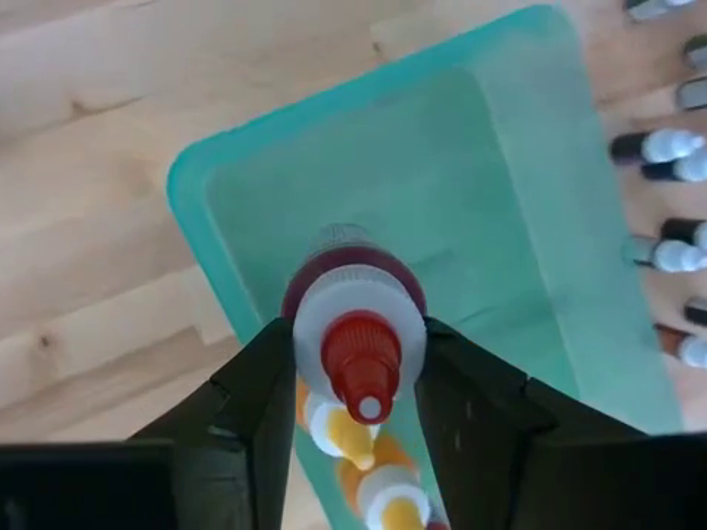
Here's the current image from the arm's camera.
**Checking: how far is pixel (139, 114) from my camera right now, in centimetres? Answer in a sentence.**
The depth of pixel (139, 114) is 23.1cm.

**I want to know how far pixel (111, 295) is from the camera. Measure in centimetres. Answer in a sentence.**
The camera sees pixel (111, 295) at a depth of 24.1cm.

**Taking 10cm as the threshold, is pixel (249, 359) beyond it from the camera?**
no

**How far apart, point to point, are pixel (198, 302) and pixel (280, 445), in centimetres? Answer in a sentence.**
In the real scene, pixel (198, 302) and pixel (280, 445) are separated by 18.7cm, point to point.

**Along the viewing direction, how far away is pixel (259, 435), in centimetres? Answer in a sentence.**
The z-distance from the camera to pixel (259, 435) is 6.2cm.

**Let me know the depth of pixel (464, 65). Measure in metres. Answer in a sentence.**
The range from the camera to pixel (464, 65) is 0.270m.

